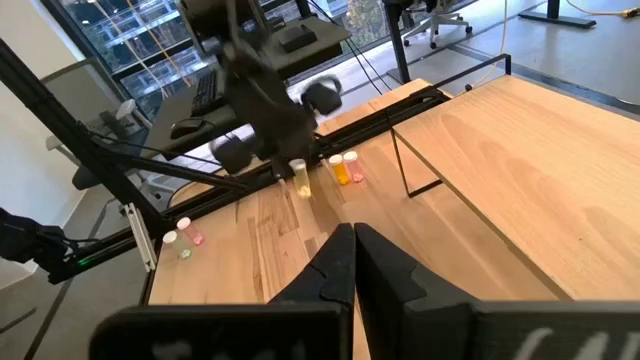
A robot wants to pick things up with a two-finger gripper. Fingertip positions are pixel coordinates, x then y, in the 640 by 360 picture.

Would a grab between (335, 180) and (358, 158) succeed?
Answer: Yes

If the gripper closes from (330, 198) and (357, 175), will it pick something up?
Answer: No

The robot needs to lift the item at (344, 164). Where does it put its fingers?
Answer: [[329, 172], [365, 166]]

